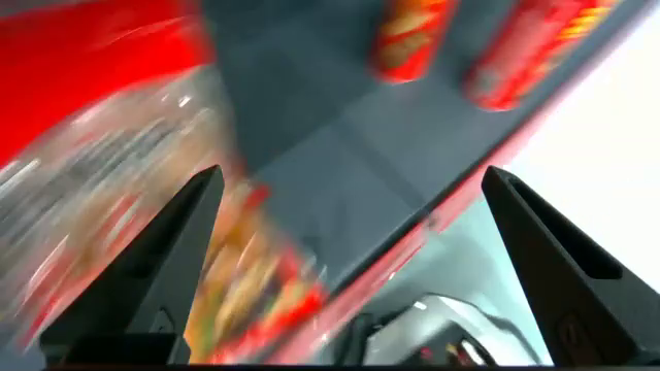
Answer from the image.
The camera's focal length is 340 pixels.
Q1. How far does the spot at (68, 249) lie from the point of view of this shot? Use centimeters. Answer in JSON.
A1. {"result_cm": 19.1}

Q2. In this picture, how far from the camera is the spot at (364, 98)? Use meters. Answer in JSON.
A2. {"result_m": 0.390}

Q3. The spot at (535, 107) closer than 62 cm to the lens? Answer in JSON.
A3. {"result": true}

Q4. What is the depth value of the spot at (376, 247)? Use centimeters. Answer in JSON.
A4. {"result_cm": 32.0}

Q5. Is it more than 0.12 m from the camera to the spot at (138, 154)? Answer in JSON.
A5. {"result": true}

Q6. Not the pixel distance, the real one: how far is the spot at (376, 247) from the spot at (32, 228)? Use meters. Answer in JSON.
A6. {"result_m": 0.253}

